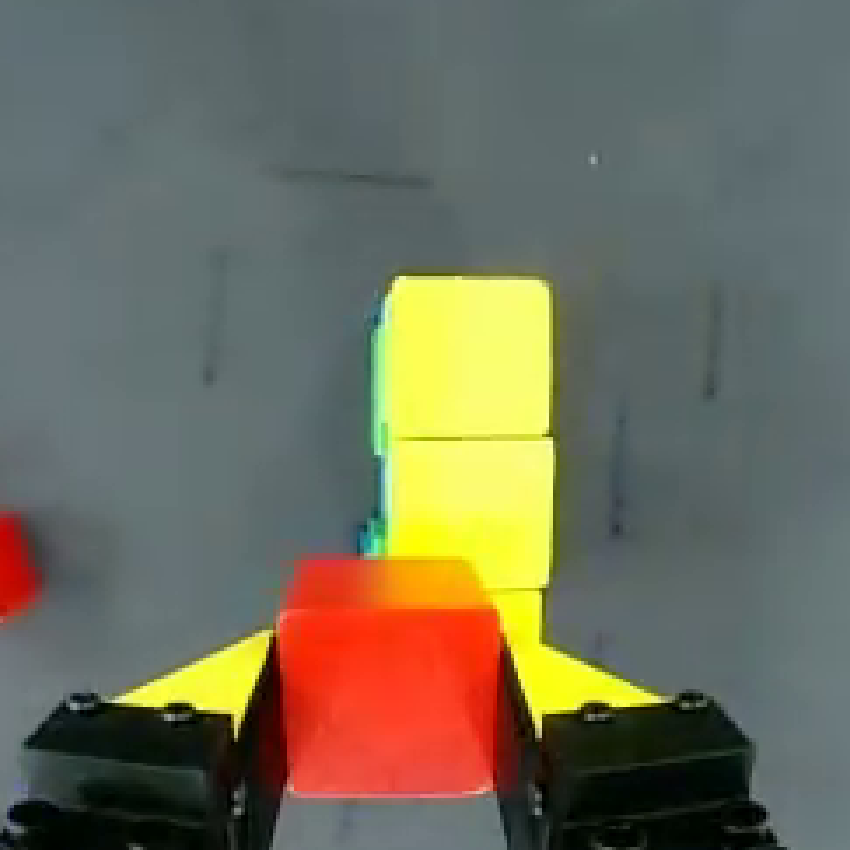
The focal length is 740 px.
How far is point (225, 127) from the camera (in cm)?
21.9
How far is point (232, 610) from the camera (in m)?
0.218
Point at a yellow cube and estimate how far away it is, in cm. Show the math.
Pixel: (473, 501)
Edge pixels: (386, 514), (550, 514)
Span in pixels = 550 - 386 = 164 px
True span ≈ 3.1 cm
Distance from the camera = focal length * true span / span in pixels = 740 * 3.1 / 164 = 14.0 cm
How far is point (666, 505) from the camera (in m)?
0.230
